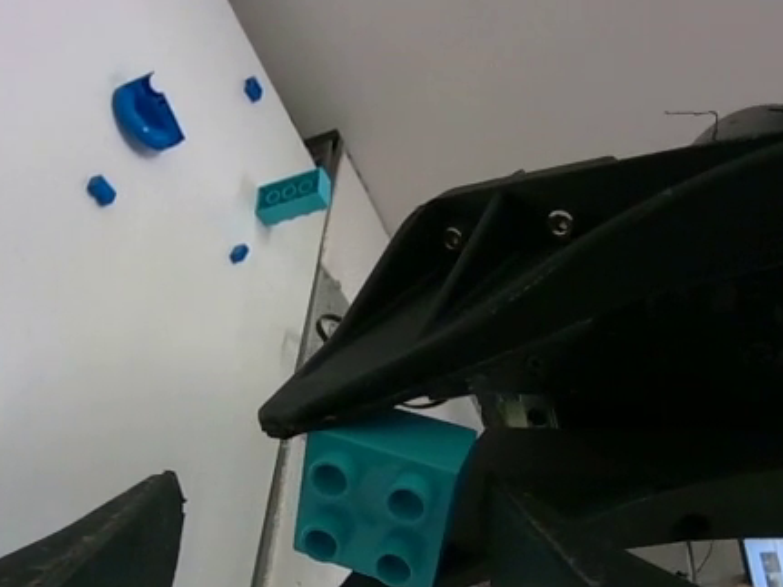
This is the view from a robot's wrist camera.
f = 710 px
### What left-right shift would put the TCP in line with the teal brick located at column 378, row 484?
0.011m right

